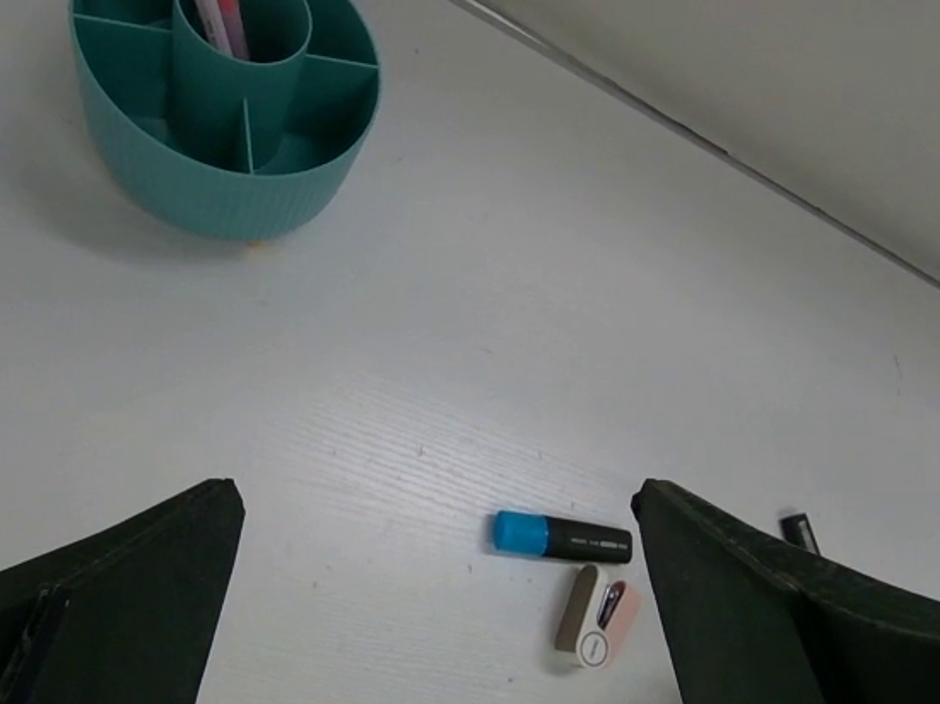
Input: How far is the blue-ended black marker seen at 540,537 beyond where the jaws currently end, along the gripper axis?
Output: 5.1 inches
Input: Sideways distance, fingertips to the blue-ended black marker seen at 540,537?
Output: 2.2 inches right
